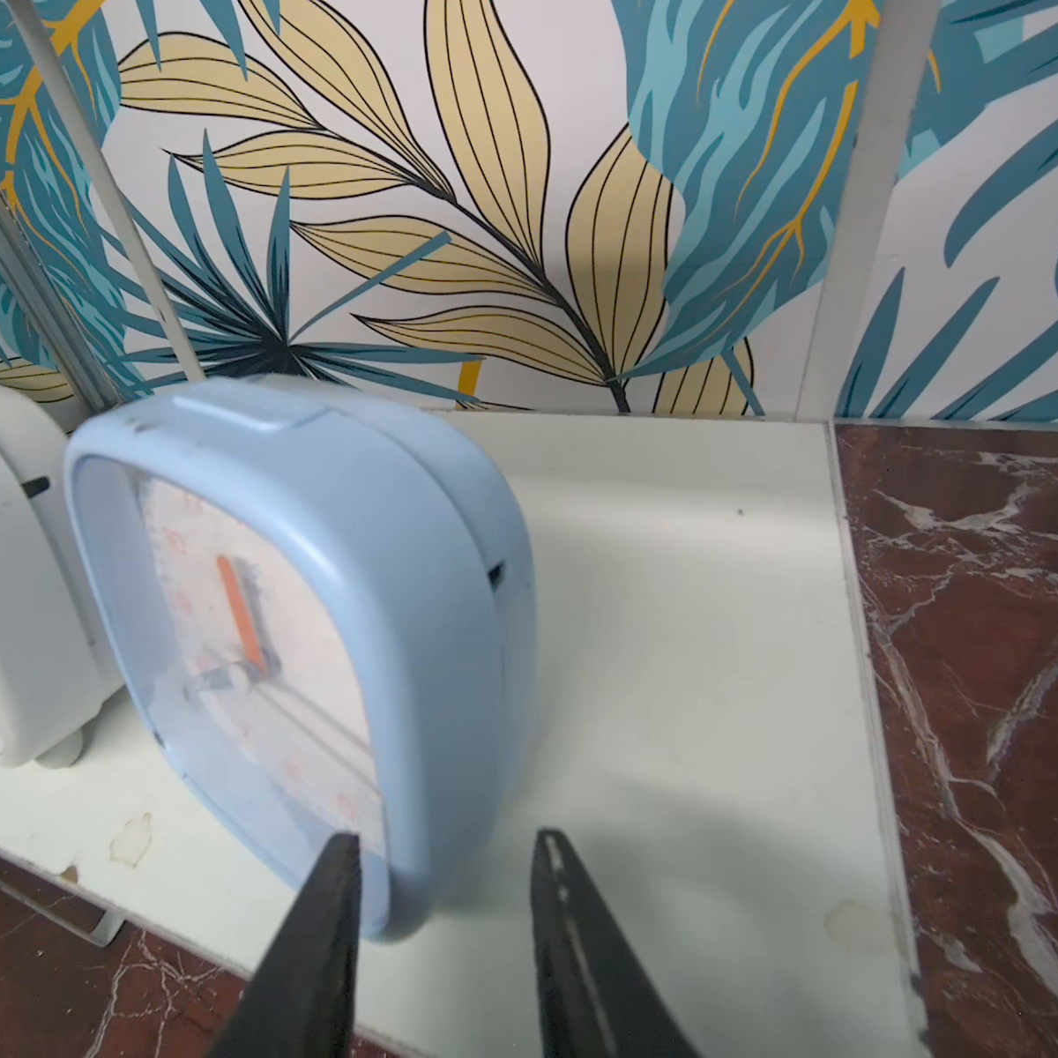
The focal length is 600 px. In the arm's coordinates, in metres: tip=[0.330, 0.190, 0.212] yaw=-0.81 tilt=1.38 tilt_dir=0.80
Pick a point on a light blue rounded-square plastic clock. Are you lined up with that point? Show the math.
Light blue rounded-square plastic clock: at (307, 553)
Going straight down, the gripper lands at: (479, 951)
Offset right in the image ≈ -0.008 m
Offset up in the image ≈ 0.012 m
Image right, in the arm's axes = (cos(yaw), sin(yaw)) = (cos(-0.81), sin(-0.81)) = (0.689, -0.724)
Image up, in the arm's axes = (-sin(yaw), cos(yaw)) = (0.724, 0.689)
Move = offset right × image right + offset up × image up = -0.008 × (0.689, -0.724) + 0.012 × (0.724, 0.689) = (0.003, 0.014) m
Target = tip + move = (0.330, 0.190) + (0.003, 0.014) = (0.333, 0.204) m
Distance to move = √(0.003² + 0.014²) = 0.014 m
Lined up (within 0.02 m)? 0.014 < 0.02, so yes
